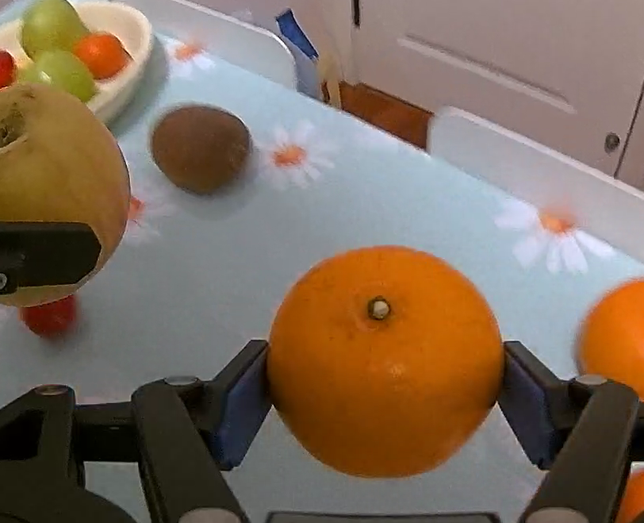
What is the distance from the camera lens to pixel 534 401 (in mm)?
101

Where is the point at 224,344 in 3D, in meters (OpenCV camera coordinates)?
(-0.044, 0.038, 0.264)

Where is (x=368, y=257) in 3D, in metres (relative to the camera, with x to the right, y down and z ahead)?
(0.010, -0.001, 0.127)

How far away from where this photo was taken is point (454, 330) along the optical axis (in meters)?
0.12

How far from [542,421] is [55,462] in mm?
78

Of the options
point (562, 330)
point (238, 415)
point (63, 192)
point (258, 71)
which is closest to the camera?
point (238, 415)

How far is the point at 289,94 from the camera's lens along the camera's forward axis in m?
0.37

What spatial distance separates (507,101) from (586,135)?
0.21 meters

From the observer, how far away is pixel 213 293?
283 mm

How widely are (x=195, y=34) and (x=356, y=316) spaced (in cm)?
35.7

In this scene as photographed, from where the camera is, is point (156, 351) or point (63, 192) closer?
point (63, 192)

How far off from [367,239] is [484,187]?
71 mm

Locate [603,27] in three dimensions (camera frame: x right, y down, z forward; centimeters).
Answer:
(56.0, -46.6, 102.5)

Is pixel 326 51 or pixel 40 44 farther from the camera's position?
pixel 326 51

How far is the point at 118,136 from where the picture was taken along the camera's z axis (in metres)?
0.37

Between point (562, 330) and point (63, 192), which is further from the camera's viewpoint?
point (562, 330)

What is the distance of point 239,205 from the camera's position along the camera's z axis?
0.32 metres

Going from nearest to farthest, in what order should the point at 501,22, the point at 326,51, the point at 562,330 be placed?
the point at 562,330
the point at 501,22
the point at 326,51

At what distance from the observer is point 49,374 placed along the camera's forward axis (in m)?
0.26

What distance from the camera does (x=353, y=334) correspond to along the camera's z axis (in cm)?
11.4

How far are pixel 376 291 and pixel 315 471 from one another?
13.1cm

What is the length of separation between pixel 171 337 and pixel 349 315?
0.17 meters

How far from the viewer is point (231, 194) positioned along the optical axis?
0.32 m
